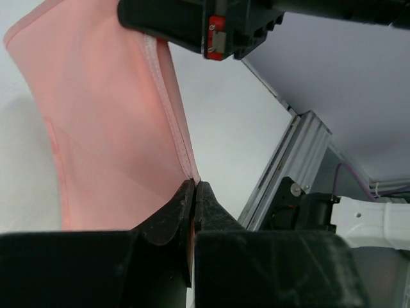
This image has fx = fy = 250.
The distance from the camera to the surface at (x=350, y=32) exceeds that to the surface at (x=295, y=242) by 0.423 metres.
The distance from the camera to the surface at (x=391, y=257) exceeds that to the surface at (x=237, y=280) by 0.654 metres.
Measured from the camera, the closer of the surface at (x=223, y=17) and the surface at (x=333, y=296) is the surface at (x=333, y=296).
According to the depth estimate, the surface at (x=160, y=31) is 0.157 metres from the camera.
